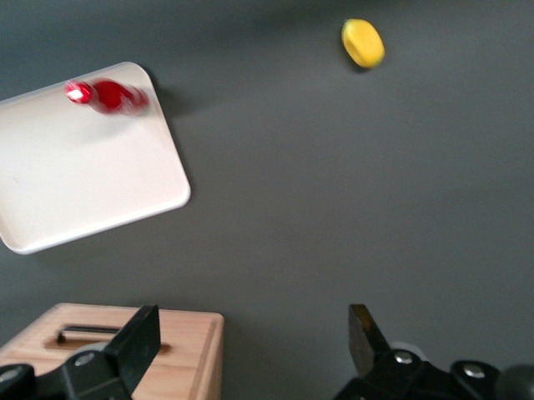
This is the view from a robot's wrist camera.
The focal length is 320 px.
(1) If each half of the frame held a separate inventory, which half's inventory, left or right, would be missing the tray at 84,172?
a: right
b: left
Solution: a
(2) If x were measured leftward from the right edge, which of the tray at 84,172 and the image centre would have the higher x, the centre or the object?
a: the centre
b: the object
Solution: b
